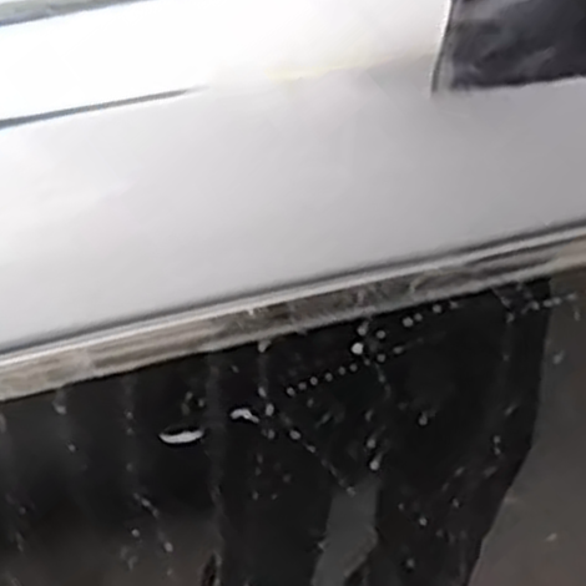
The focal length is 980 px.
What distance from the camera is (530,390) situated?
488mm

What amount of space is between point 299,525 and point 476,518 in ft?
0.322

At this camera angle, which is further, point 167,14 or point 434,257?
point 434,257

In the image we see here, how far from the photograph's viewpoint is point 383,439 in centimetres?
47.4

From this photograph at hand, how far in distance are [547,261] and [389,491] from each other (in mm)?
142

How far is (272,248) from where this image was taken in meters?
0.381

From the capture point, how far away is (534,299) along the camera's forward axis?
0.451 meters

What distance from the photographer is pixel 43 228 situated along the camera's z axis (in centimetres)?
35.1

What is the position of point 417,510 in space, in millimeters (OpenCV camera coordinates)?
(60, 106, 521)

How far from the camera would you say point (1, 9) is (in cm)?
35.1

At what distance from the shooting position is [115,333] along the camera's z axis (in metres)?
0.378

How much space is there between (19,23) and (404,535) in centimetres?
32.5

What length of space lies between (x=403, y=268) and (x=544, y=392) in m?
0.127

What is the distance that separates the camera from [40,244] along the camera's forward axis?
35.2 centimetres

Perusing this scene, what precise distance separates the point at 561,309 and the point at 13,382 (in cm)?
24.3

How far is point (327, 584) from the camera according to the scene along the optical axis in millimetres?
536

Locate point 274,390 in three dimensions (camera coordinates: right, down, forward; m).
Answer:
(-0.009, 0.041, 0.433)

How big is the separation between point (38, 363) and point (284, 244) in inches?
4.14

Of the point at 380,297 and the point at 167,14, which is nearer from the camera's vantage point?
the point at 167,14

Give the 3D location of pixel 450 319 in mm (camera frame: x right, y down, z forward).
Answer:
(67, 10, 440)
